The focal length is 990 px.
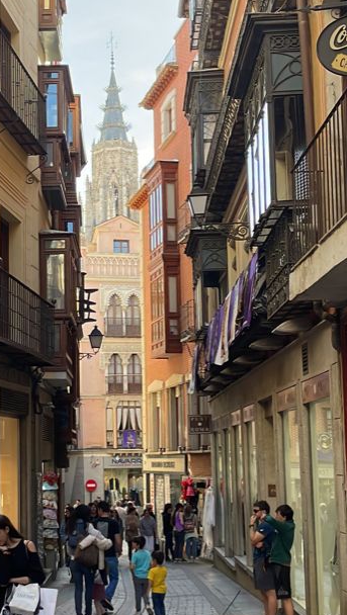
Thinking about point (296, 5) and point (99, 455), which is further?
point (99, 455)

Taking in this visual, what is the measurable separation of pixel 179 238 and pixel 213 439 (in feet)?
53.1

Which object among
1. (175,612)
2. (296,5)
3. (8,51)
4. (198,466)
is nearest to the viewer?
(296,5)

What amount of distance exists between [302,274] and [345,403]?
179cm

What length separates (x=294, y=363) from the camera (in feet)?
47.0

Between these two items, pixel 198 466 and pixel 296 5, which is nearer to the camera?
pixel 296 5

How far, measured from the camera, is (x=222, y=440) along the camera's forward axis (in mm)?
26661

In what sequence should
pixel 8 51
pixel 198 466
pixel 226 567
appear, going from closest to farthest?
pixel 8 51 < pixel 226 567 < pixel 198 466

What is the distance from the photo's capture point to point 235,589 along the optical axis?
806 inches

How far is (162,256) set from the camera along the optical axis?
151 feet

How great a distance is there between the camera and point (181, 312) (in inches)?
1755

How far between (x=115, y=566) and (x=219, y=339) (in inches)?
214

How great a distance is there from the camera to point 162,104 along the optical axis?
51.2 m

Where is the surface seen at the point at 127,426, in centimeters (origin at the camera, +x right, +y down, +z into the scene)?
(-342, 894, 7415)

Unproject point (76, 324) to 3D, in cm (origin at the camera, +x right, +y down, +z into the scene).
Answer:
(-283, 49, 2882)

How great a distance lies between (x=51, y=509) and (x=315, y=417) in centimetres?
1203

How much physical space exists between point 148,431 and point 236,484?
90.5ft

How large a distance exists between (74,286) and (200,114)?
5852mm

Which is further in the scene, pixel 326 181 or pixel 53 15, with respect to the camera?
pixel 53 15

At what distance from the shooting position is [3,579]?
8360mm

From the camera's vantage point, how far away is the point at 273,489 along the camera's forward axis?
17380mm

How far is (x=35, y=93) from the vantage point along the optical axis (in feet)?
69.9

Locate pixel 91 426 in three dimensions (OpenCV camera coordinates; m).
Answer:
(-6.17, 8.96, 74.15)
